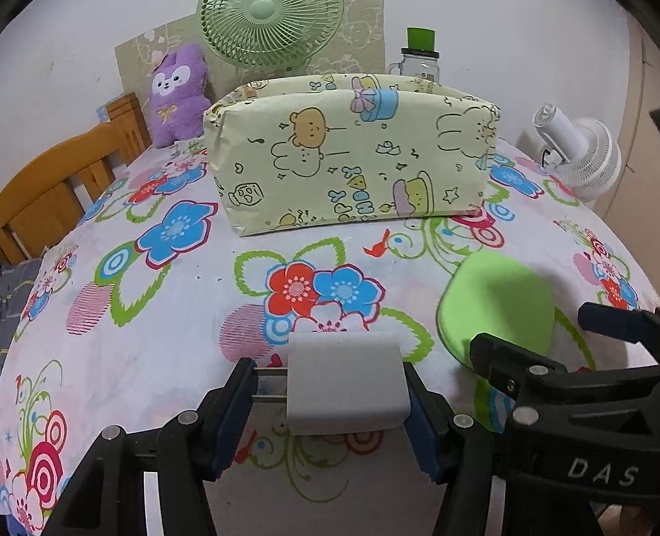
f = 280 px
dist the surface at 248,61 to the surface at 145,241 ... 32 centimeters
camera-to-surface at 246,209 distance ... 18 centimeters
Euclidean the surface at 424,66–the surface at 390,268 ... 46 centimeters
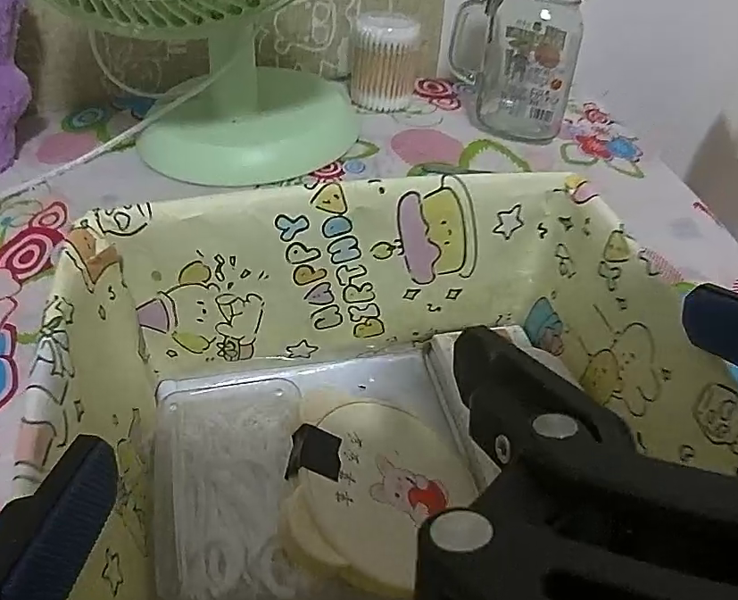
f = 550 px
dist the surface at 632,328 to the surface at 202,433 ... 17 centimeters
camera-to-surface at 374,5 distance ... 46 centimeters
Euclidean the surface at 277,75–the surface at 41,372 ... 37 centimeters
